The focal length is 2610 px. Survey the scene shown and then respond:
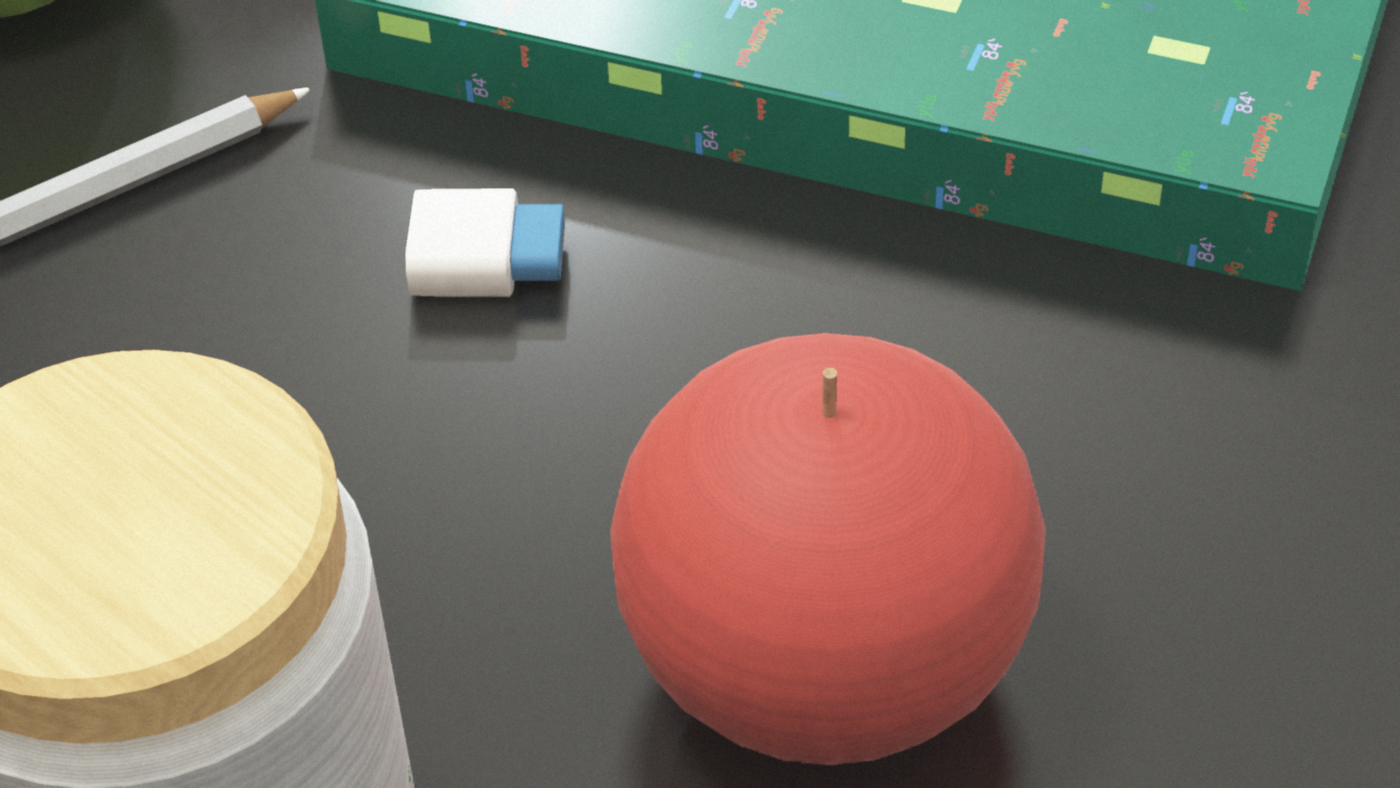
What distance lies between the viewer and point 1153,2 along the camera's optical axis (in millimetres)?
607

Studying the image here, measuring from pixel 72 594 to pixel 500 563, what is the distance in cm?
15.8

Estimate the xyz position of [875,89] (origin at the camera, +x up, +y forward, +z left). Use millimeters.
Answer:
(69, 588, -40)

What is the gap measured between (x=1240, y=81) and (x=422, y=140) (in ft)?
0.624

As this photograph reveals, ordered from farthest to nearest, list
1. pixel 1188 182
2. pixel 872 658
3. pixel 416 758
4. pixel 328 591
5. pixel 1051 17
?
pixel 1051 17
pixel 1188 182
pixel 416 758
pixel 872 658
pixel 328 591

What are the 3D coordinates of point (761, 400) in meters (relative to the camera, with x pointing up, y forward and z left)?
(-0.001, 0.460, -0.011)

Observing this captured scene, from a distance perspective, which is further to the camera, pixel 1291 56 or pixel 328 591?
pixel 1291 56

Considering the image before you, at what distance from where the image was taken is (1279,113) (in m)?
0.579

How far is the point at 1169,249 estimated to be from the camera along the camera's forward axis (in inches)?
22.87

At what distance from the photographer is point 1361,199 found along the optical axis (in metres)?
0.595

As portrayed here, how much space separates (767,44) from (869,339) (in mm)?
142

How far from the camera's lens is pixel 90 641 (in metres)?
0.374

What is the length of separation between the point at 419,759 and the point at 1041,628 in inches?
4.90

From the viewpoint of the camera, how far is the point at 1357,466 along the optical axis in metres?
0.541

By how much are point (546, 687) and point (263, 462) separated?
4.98 inches

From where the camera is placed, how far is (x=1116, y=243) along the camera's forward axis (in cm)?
58.5

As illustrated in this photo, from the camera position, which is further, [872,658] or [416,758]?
[416,758]

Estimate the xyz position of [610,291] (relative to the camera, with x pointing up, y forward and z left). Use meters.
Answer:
(0.023, 0.582, 0.020)

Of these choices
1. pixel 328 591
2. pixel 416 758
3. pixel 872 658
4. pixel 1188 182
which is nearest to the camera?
pixel 328 591

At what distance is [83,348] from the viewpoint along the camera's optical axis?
57.4 cm

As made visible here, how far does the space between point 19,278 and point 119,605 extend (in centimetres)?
23.0

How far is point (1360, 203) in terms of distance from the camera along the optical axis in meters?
0.595
